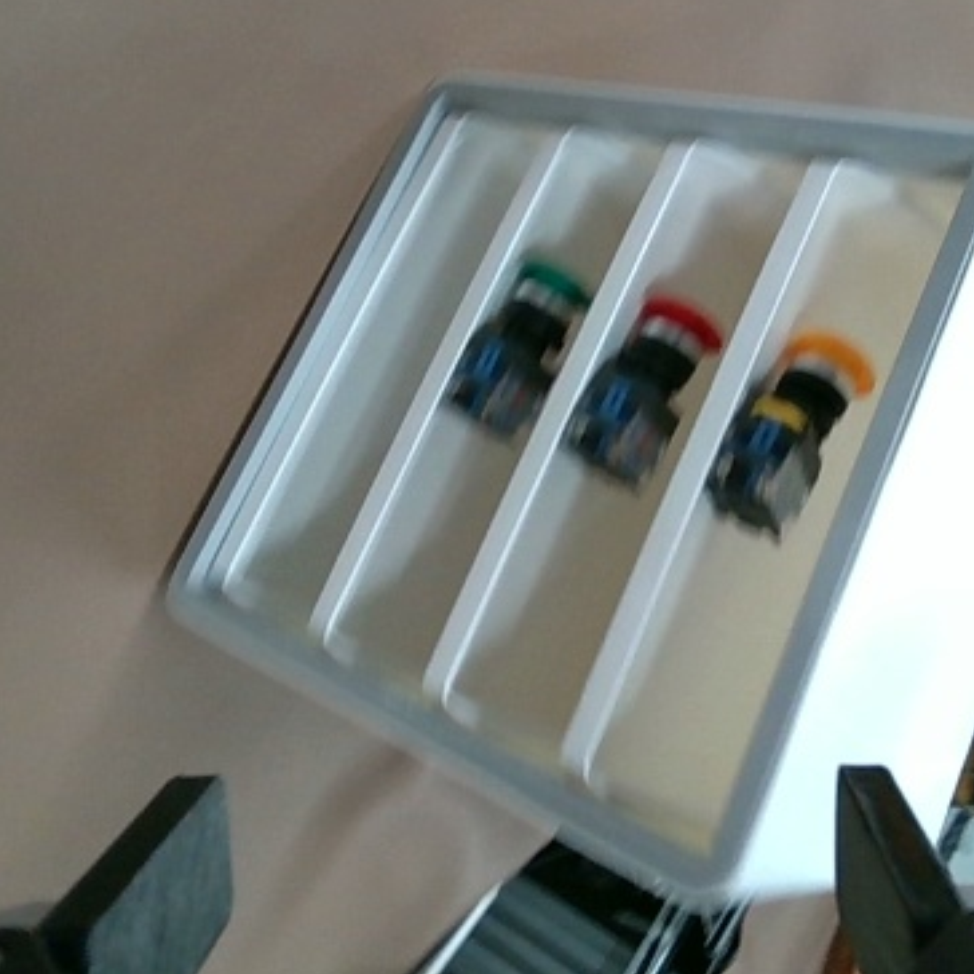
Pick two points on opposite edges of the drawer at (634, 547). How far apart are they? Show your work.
Real span: about 28.7 cm
Opposite edges: (499, 800), (868, 112)
Span in the image = sqrt((868 - 499)^2 + (800 - 112)^2) = 781 px
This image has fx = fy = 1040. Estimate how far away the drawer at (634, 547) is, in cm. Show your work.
Depth = focal length * real span / span in the image = 1040 * 28.7 / 781 = 38.2 cm
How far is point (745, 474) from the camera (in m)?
0.385
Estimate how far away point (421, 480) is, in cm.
45.0
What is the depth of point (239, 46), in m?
0.430
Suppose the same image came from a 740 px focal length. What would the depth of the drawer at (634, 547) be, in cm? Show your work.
Depth = focal length * real span / span in the image = 740 * 28.7 / 781 = 27.2 cm
